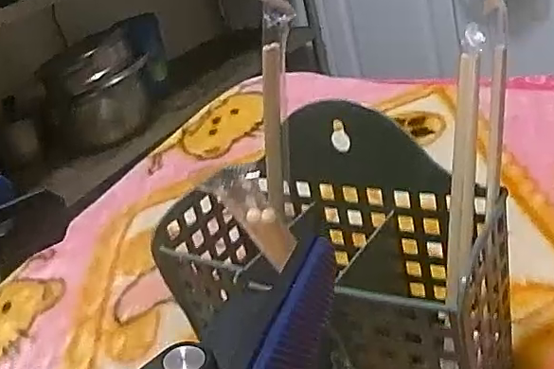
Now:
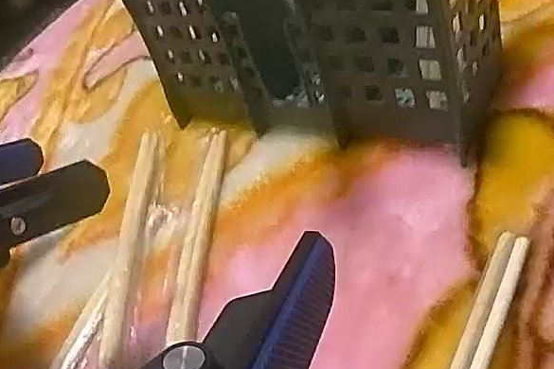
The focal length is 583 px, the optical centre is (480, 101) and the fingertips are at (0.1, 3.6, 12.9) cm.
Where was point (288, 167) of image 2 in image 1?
out of view
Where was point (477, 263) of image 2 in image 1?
out of view
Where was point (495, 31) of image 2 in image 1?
[507, 335]
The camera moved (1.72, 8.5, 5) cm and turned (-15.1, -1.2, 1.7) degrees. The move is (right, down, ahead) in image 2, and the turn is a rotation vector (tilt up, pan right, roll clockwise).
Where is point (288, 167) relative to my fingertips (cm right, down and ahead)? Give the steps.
In image 1: out of view, so can't triangulate
Depth by eye: about 25.0 cm
Right of the camera: about -8.6 cm
Down from the camera: about 3.0 cm
Offset = (right, down, depth) - fingertips = (-8.6, 3.0, 25.0) - (0.1, 3.6, 12.9) = (-8.7, -0.6, 12.1) cm
Would closing now pinch that exact spot? no
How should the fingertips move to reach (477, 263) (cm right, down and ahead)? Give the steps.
In image 1: out of view, so can't triangulate
Depth by eye: about 19.7 cm
Right of the camera = (x - centre x) * depth / focal length = (477 - 480) * 19.7 / 583 = -0.1 cm
Down from the camera = (y - centre y) * depth / focal length = (263 - 101) * 19.7 / 583 = 5.5 cm
Offset = (right, down, depth) - fingertips = (-0.1, 5.5, 19.7) - (0.1, 3.6, 12.9) = (-0.2, 1.9, 6.8) cm
Would closing now pinch that exact spot? no
